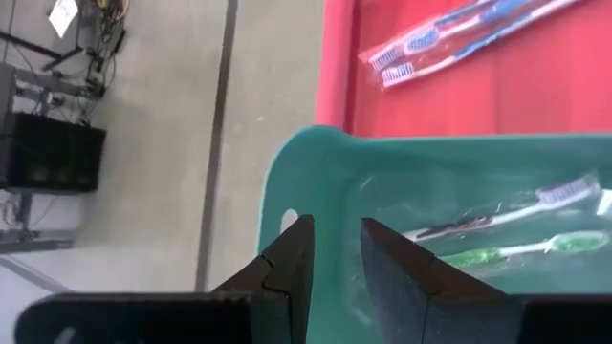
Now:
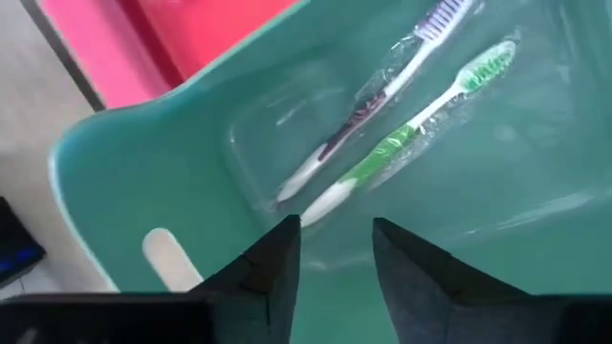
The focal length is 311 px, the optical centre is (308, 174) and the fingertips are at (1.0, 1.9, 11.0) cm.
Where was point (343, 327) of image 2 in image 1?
out of view
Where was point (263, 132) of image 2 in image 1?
[385, 194]
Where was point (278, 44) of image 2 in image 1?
[444, 150]
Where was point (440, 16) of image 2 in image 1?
[561, 191]
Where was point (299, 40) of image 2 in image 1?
[457, 155]
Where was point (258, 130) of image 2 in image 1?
[383, 191]
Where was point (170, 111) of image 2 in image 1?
[352, 147]
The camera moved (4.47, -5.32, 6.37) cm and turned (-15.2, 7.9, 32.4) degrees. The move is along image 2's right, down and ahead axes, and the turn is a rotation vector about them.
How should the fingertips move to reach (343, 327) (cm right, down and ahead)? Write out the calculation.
Match in image 1: out of view, so can't triangulate
Depth by eye ≈ 20.1 cm
Right of the camera = (x − centre x) × depth ÷ focal length = (343 − 308) × 20.1 ÷ 311 = 2.3 cm
Down from the camera = (y − centre y) × depth ÷ focal length = (327 − 174) × 20.1 ÷ 311 = 9.9 cm
Offset = (right, down, depth) − fingertips = (2.3, 9.9, 20.1) − (1.0, 1.9, 11.0) = (1.3, 8.0, 9.1) cm
Would closing now pinch that exact spot? no
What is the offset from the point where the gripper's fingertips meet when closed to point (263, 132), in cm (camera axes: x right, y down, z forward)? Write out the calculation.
Match in image 1: (385, 194)
Lens distortion: small
Corrected for the turn = (385, 194) rotated by (15.2, -7.9, -32.4) degrees = (320, 82)
Shift in x = 320 − 263 = 57 px
Pixels from centre = 320 − 308 = 12 px
Depth = (focal length × move right − pixels from centre × move ahead) ÷ shift = (311 × 4.47 − 12 × 6.37) ÷ 57 = (1390.17 − 76.44) ÷ 57 = 1313.73 ÷ 57 = 23.0 cm
Right of the camera = (x − centre x) × depth ÷ focal length = (263 − 308) × 23.0 ÷ 311 = -3.3 cm
Down from the camera = (y − centre y) × depth ÷ focal length = (132 − 174) × 23.0 ÷ 311 = -3.1 cm
Offset = (right, down, depth) − fingertips = (-3.3, -3.1, 23.0) − (1.0, 1.9, 11.0) = (-4.3, -5.0, 12.0) cm
Would closing now pinch that exact spot? no
